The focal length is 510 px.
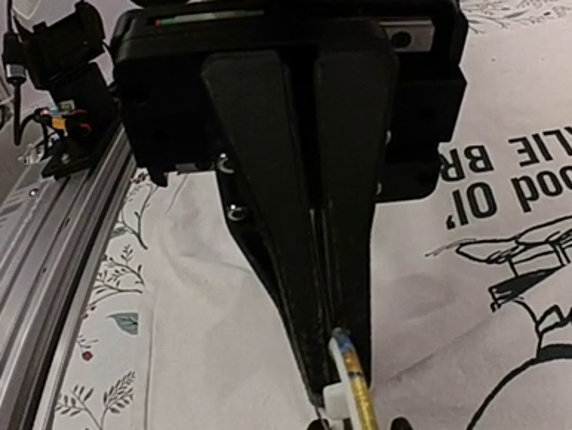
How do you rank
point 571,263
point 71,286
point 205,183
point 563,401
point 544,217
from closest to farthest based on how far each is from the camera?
point 563,401
point 571,263
point 544,217
point 71,286
point 205,183

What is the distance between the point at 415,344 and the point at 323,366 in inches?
4.62

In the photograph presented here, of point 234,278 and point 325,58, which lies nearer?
point 325,58

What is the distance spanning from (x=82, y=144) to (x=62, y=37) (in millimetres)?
108

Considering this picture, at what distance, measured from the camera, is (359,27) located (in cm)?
12.2

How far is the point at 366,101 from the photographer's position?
0.363 ft

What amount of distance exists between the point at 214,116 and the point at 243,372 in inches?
5.63

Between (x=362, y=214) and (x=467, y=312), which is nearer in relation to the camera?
(x=362, y=214)

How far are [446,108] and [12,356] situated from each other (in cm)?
28.8

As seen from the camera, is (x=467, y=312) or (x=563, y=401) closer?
(x=563, y=401)

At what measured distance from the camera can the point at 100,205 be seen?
1.299ft

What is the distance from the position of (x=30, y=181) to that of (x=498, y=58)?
0.469 meters

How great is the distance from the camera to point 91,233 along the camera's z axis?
367 millimetres

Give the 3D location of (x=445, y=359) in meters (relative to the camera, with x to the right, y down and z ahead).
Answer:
(0.062, 0.059, 0.190)

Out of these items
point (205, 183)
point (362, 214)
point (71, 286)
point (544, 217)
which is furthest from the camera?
point (205, 183)

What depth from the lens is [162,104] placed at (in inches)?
5.20

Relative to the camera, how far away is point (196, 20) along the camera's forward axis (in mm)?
128

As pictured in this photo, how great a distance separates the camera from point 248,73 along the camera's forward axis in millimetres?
113

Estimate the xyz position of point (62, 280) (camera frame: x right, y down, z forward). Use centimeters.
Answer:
(-15.6, 4.7, 33.0)

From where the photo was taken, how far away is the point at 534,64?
0.349m

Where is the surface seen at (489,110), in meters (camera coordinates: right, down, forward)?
(0.137, -0.070, 0.318)

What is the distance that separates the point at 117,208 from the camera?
0.384m

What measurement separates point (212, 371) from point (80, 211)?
23.2 cm
